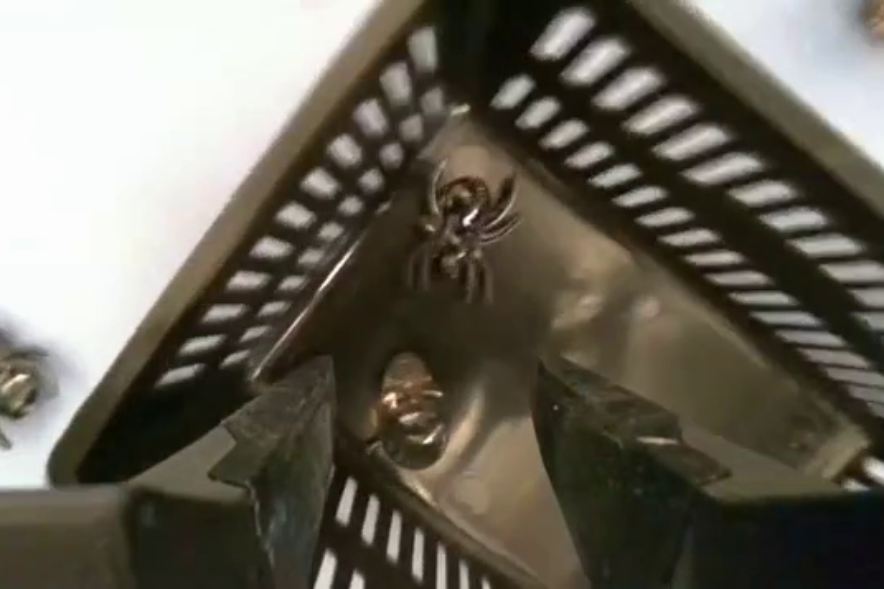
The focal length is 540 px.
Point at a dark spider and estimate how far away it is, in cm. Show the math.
Location: (469, 220)
Edge pixels: (421, 220), (496, 240)
Apparent span = √((496 - 421)² + (240 - 220)²) = 78 px
Physical span ≈ 1.8 cm
Distance = focal length · physical span / apparent span = 540 · 1.8 / 78 = 12.5 cm
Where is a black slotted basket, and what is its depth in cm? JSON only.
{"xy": [594, 81], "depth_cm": 9.1}
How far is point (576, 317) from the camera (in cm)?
13.0
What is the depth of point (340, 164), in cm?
9.2
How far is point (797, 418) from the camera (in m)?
0.131
